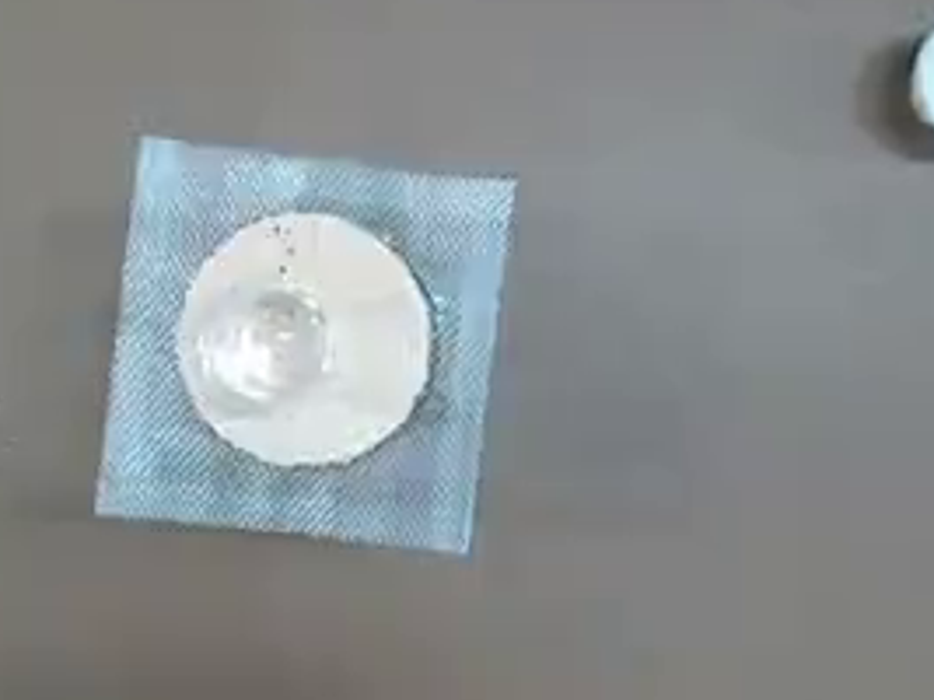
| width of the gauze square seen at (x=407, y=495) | 0.125 meters |
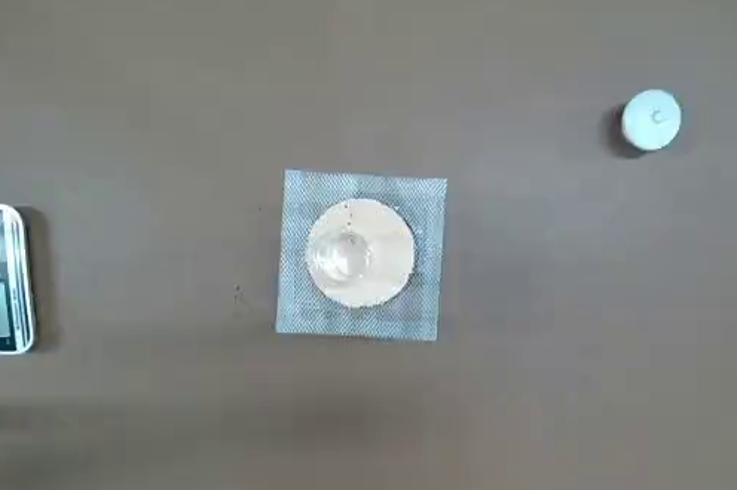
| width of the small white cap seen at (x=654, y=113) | 0.051 meters |
